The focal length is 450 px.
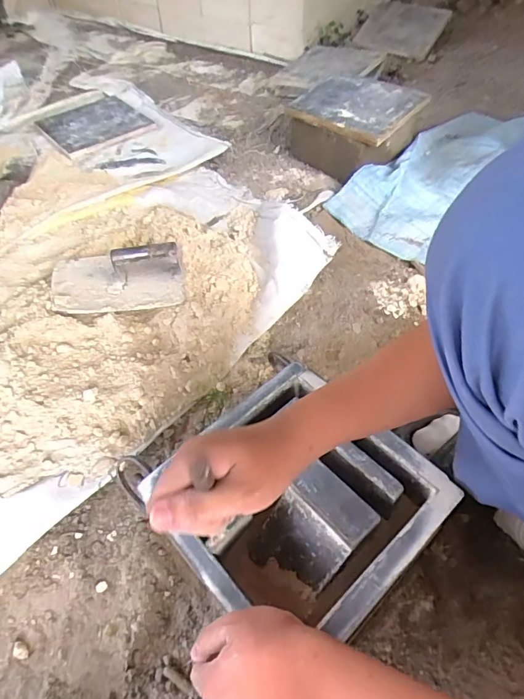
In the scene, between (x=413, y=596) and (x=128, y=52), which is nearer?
(x=413, y=596)

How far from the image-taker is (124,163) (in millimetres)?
1035

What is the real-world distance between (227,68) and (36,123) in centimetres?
65.3

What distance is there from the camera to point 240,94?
1.324 metres

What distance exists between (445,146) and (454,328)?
1049 mm

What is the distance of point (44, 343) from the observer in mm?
700

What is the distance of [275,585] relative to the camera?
474 millimetres

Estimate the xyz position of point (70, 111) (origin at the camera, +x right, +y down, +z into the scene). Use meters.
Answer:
(-0.505, -0.627, 1.175)

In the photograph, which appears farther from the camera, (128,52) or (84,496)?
(128,52)

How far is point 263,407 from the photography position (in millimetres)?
532

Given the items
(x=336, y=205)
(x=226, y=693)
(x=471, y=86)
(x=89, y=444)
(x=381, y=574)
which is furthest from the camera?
(x=471, y=86)

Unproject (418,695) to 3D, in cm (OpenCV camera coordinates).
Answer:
(9.2, 20.3, 26.1)

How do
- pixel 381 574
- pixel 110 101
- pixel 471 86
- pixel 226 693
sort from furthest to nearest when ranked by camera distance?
pixel 471 86 → pixel 110 101 → pixel 381 574 → pixel 226 693

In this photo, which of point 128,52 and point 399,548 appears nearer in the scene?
point 399,548

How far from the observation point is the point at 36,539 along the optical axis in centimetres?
55.1

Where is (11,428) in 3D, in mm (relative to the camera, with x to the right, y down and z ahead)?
(-349, 110, 621)

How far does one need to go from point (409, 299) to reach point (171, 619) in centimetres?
60.4

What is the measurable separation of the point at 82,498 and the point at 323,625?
34.3cm

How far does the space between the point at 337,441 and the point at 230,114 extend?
1.114m

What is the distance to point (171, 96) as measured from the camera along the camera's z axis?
1278 millimetres

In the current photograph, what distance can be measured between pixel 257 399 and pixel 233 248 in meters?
0.403

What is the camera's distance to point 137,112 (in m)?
1.180

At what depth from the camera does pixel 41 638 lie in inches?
19.68
